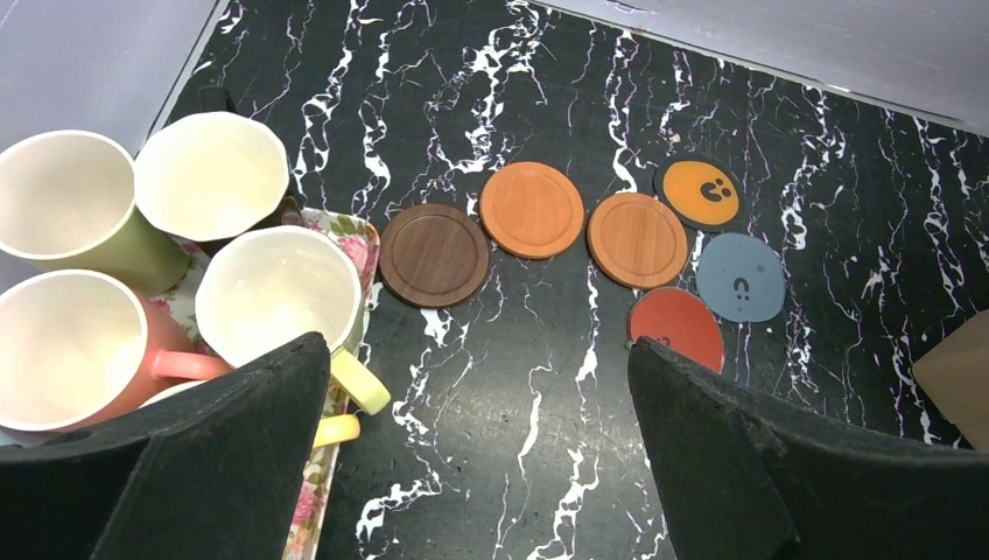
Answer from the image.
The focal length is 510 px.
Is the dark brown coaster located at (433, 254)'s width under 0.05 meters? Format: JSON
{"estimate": false}
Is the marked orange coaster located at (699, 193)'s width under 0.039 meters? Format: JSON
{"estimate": false}
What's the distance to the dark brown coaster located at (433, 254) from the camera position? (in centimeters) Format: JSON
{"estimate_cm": 40.4}
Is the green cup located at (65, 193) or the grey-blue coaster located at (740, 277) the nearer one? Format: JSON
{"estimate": "green cup"}
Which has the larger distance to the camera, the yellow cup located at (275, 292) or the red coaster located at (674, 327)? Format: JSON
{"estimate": "red coaster"}
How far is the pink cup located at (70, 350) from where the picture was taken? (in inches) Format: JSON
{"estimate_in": 11.8}
